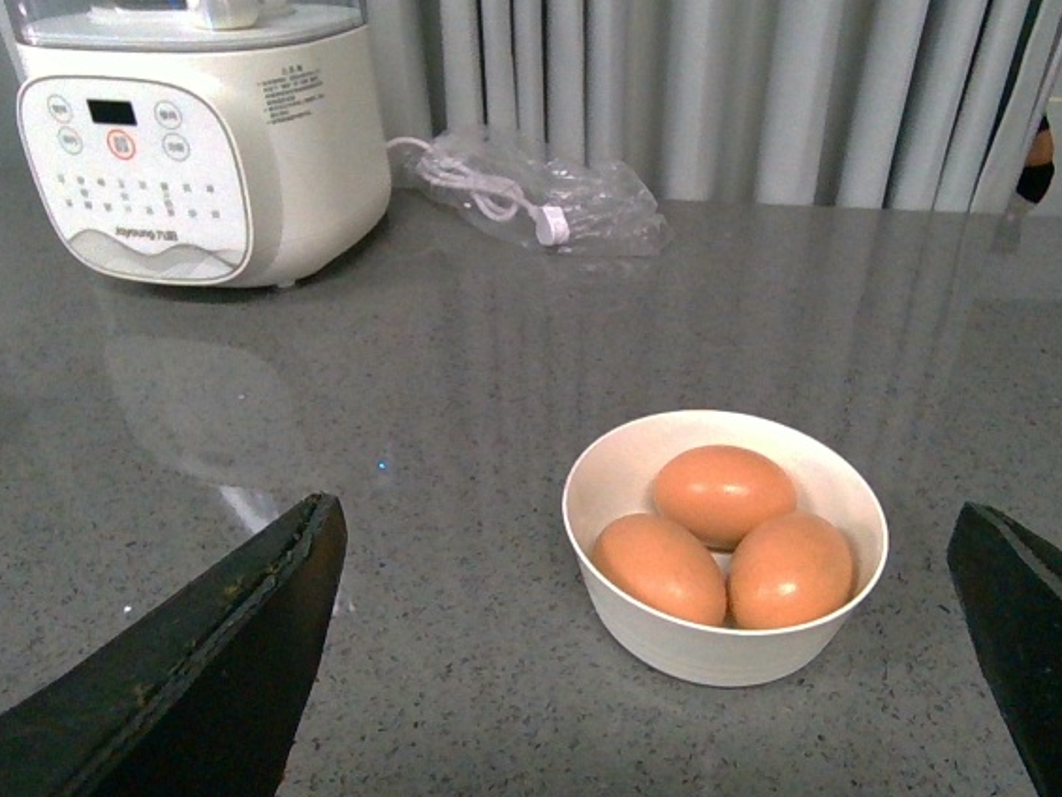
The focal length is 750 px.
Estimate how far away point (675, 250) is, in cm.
61.4
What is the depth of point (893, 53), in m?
0.635
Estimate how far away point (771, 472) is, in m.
0.296
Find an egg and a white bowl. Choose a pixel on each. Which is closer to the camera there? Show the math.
Egg: at (645, 553), depth ≈ 26.4 cm
White bowl: at (608, 478), depth ≈ 31.1 cm
Comparison: 26.4 < 31.1
Closer to the camera: egg
